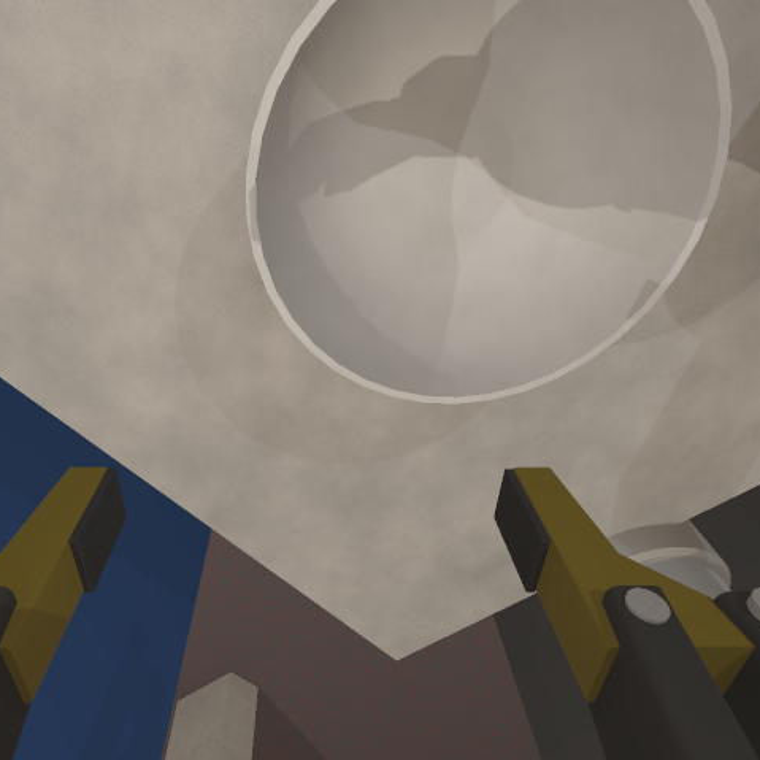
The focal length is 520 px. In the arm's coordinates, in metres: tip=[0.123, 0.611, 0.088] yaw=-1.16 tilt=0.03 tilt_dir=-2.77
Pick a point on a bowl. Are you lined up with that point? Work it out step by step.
Bowl: pixel (483, 183)
Going straight down, the gripper lands at: (311, 261)
Offset right in the picture ≈ 0.069 m
Offset up in the picture ≈ 0.026 m
Picture right, in the arm's axes = (cos(yaw), sin(yaw)) = (cos(-1.16), sin(-1.16)) = (0.399, -0.917)
Picture up, in the arm's axes = (-sin(yaw), cos(yaw)) = (0.917, 0.399)
Move = offset right × picture right + offset up × picture up = 0.069 × (0.399, -0.917) + 0.026 × (0.917, 0.399) = (0.051, -0.053) m
Goal = tip + move = (0.123, 0.611) + (0.051, -0.053) = (0.174, 0.558) m
Distance to move = √(0.051² + (-0.053)²) = 0.074 m
Lined up (within 0.02 m)? 0.074 ≥ 0.02, so no
